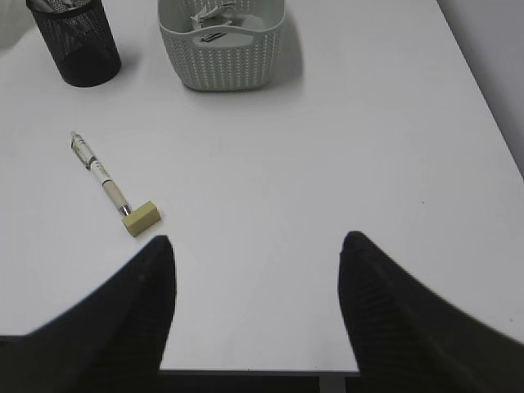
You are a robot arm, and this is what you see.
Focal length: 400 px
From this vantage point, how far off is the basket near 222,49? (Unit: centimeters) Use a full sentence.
The depth of the basket near 222,49 is 43.9 cm.
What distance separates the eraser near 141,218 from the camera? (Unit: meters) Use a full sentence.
Seen from the camera, the eraser near 141,218 lies at a depth of 0.370 m.
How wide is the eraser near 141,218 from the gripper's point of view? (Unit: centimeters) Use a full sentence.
Measured across, the eraser near 141,218 comes to 2.1 cm.
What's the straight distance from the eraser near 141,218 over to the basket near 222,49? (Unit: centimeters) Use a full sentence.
Measured in 3D, the distance from the eraser near 141,218 to the basket near 222,49 is 20.2 cm.
